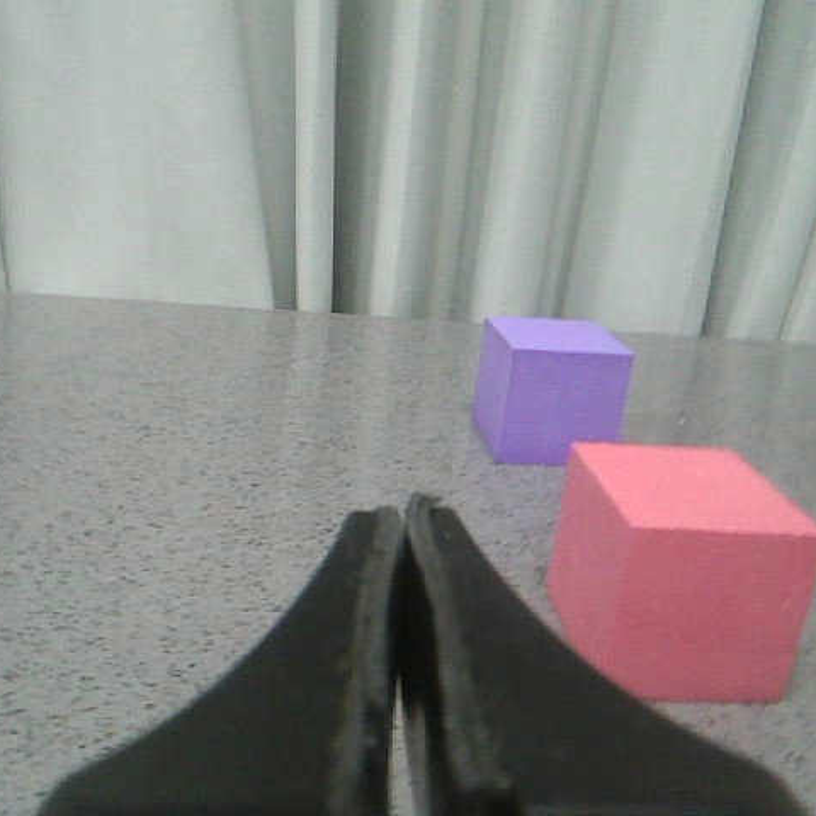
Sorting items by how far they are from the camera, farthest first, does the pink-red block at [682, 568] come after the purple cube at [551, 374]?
yes

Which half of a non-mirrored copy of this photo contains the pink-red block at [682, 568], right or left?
right

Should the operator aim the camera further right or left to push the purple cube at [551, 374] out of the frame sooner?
left

